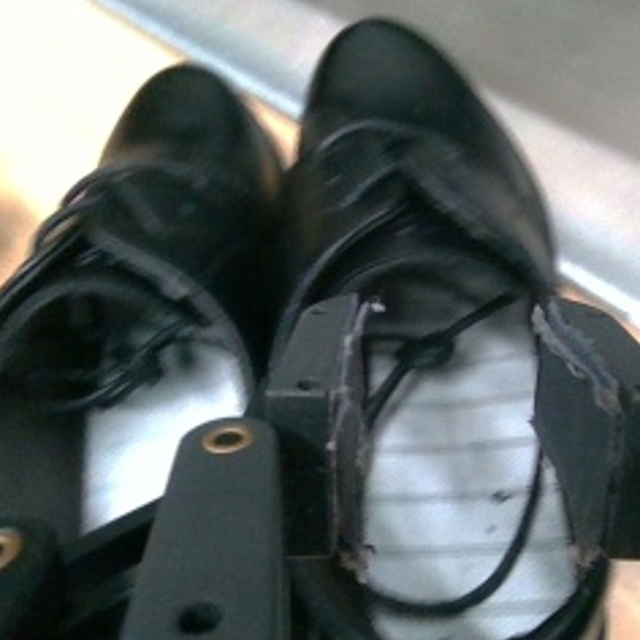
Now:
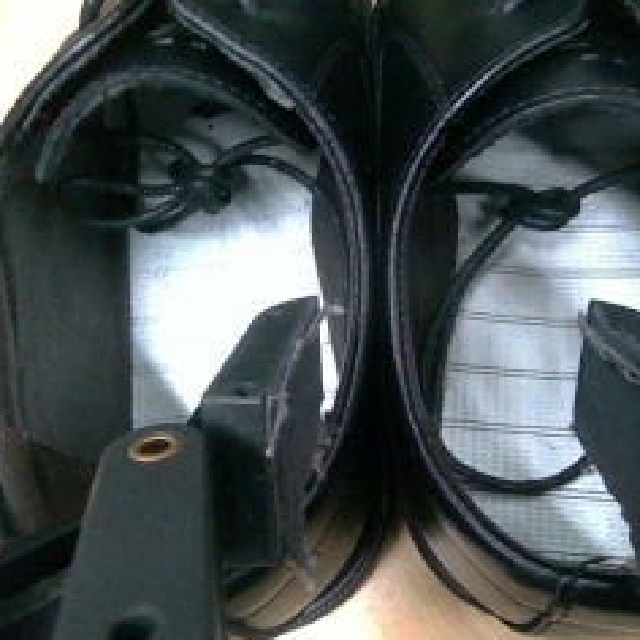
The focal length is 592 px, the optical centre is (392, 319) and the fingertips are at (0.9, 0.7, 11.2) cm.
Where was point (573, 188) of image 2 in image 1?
[446, 329]
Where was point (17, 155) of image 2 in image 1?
out of view
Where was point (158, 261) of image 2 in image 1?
[113, 436]
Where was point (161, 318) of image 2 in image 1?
[115, 485]
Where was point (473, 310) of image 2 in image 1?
[387, 445]
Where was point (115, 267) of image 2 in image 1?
[71, 446]
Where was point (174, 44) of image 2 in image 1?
[96, 260]
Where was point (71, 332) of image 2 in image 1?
[21, 503]
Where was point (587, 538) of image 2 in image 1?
out of view
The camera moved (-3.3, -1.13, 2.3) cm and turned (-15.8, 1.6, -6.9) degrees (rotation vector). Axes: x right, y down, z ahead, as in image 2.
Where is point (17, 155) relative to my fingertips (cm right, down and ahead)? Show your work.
In image 1: out of view, so can't triangulate
Estimated depth ≈ 12.1 cm
Right of the camera = (x - centre x) · depth / focal length = (17 - 392) · 12.1 / 592 = -7.7 cm
Down from the camera = (y - centre y) · depth / focal length = (155 - 319) · 12.1 / 592 = -3.4 cm
From the fingertips = (right, down, depth) - fingertips = (-7.7, -3.4, 12.1) - (0.9, 0.7, 11.2) = (-8.6, -4.1, 0.9) cm
Between the fingers? no
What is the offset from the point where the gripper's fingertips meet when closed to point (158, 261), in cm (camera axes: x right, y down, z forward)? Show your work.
In image 1: (113, 436)
Lens distortion: small
With the camera's turn undone = (113, 436) rotated by (15.8, -1.6, 6.9) degrees = (93, 236)
Parallax in x = 93 - 158 = -65 px
Pixels from centre = 93 - 392 = -299 px
Depth = (focal length · move right - pixels from centre · move ahead) / parallax = (592 · (-3.3) - (-299) · 2.3) / (-65) = (-1953.6 - (-687.7)) / (-65) = -1265.9 / (-65) = 19.5 cm
Right of the camera = (x - centre x) · depth / focal length = (158 - 392) · 19.5 / 592 = -7.7 cm
Down from the camera = (y - centre y) · depth / focal length = (261 - 319) · 19.5 / 592 = -1.9 cm
From the fingertips = (right, down, depth) - fingertips = (-7.7, -1.9, 19.5) - (0.9, 0.7, 11.2) = (-8.6, -2.6, 8.3) cm
Between the fingers? no
